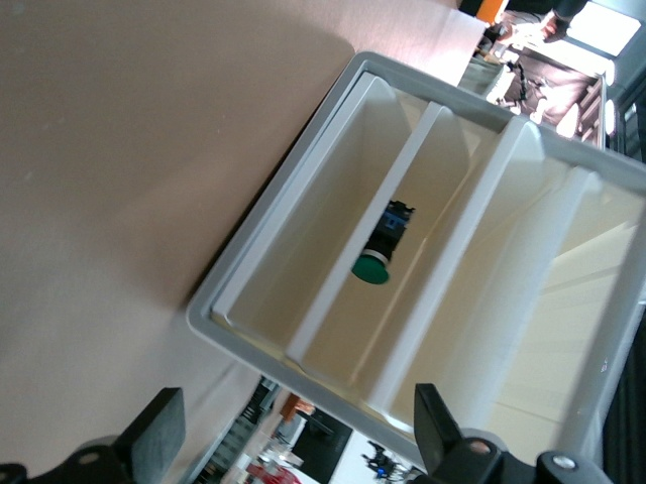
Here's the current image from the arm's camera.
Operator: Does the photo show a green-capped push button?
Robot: Yes.
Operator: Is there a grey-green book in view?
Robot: No.
